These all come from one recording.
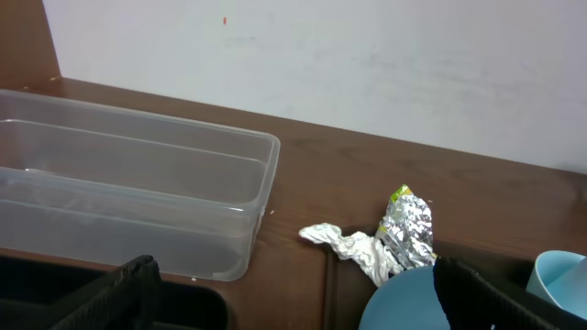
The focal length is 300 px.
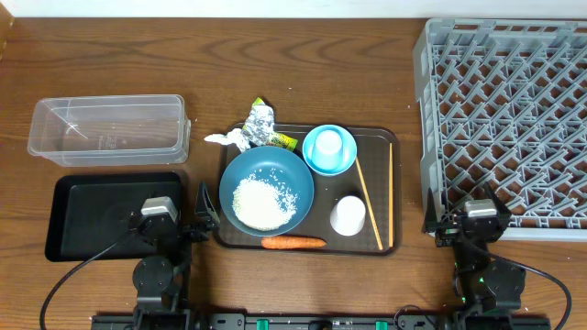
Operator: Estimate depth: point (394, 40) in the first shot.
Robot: Approx. 53 cm
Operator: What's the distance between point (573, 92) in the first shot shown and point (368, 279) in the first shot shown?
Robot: Approx. 56 cm
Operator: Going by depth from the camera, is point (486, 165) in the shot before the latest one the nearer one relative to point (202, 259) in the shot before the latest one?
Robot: No
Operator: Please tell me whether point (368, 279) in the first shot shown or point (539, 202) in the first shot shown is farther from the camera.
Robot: Point (539, 202) in the first shot shown
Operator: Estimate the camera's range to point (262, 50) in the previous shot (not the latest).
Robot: Approx. 57 cm
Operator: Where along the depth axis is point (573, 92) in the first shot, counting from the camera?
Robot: Approx. 54 cm
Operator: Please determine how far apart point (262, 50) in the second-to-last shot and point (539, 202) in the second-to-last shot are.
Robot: Approx. 55 cm
